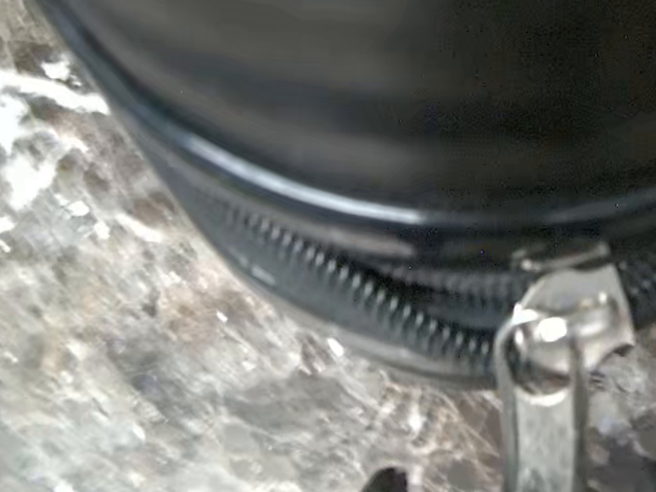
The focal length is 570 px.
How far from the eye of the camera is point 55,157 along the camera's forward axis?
0.742 feet

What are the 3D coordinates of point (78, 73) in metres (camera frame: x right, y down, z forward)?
(-0.085, -0.060, 0.239)

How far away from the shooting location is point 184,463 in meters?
0.177

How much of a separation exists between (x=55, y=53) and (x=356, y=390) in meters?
0.166

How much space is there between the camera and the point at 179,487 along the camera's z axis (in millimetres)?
174

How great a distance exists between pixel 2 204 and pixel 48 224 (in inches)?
0.70

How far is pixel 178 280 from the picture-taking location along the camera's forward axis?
197mm

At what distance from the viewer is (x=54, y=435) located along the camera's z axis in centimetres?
18.9

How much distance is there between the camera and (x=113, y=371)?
7.54 inches

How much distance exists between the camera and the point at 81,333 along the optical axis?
198mm

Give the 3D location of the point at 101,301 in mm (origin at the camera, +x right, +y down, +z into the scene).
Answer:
(-62, 13, 201)

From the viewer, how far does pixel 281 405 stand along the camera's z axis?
6.88 inches

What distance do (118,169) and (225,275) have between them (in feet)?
0.181

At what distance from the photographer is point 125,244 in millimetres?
207

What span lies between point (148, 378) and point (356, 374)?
0.187ft

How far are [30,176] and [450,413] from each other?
156 millimetres

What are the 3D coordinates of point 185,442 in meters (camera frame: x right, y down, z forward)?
(-0.034, 0.047, 0.179)
